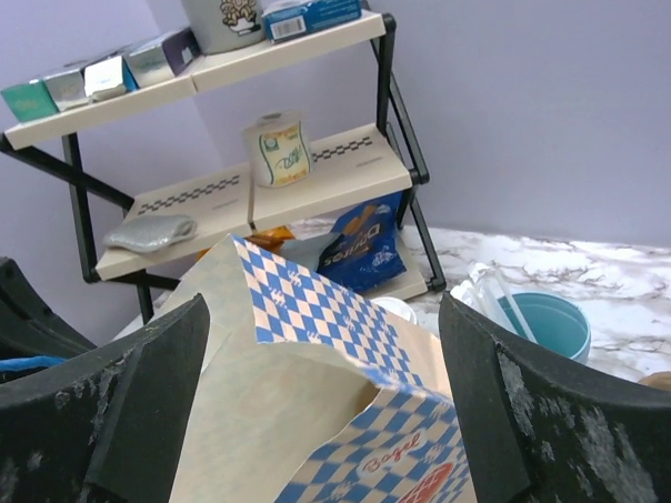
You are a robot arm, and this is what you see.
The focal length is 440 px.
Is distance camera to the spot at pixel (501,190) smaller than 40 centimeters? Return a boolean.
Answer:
false
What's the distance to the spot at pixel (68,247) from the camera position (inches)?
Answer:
About 31.9 inches.
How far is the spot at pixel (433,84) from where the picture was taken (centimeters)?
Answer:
I'd estimate 72.3 centimeters.
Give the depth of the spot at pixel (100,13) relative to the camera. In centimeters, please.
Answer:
About 81.4 centimeters.
